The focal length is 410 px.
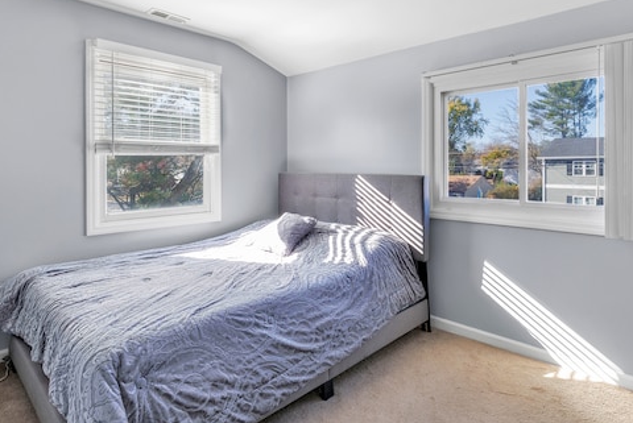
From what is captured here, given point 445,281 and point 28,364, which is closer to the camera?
point 28,364

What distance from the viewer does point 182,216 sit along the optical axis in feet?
11.1

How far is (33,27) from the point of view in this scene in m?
2.61

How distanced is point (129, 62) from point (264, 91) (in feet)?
4.04

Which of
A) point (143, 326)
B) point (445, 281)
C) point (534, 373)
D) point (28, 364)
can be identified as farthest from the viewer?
point (445, 281)

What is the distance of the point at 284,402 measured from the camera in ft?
6.50

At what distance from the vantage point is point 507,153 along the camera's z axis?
2821 millimetres

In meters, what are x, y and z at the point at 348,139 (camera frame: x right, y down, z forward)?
(0.29, -0.64, 3.60)

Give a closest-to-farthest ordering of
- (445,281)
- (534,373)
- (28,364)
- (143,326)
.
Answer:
(143,326)
(28,364)
(534,373)
(445,281)

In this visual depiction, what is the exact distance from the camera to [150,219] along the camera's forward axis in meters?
3.21

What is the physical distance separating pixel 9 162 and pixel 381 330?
2534 millimetres

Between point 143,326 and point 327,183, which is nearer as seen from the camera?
point 143,326

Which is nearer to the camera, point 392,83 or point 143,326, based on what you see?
point 143,326

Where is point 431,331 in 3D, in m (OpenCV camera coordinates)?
(0.89, 0.92, 3.14)

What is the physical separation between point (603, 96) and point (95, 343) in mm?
2798

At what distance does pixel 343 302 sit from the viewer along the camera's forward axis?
7.77 feet

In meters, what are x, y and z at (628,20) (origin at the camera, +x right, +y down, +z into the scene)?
(1.72, -1.05, 2.18)

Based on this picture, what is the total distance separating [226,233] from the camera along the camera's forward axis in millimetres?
3621

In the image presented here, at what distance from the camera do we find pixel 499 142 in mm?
2854

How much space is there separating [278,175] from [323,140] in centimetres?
58

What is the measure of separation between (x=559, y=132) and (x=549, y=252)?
76 centimetres

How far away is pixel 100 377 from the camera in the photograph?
1.44m

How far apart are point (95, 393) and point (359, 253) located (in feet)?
5.63
